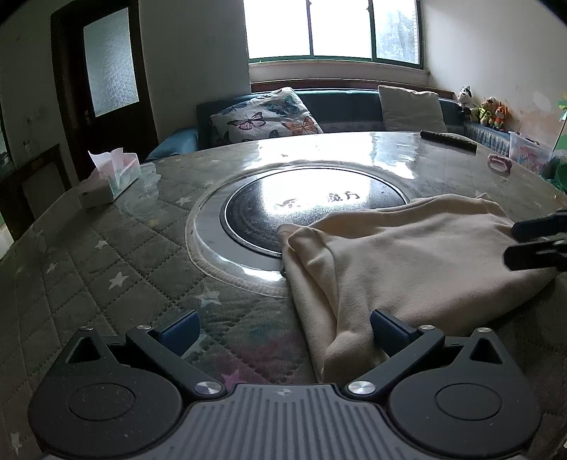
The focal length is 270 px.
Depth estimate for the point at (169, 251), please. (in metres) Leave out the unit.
0.255
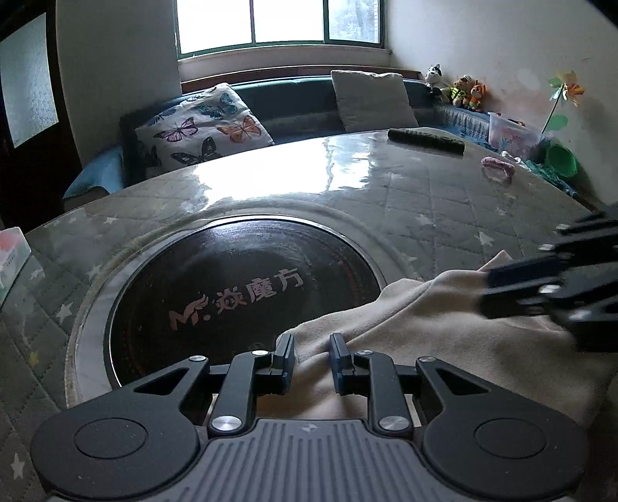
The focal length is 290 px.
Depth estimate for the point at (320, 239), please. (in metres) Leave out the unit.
0.275
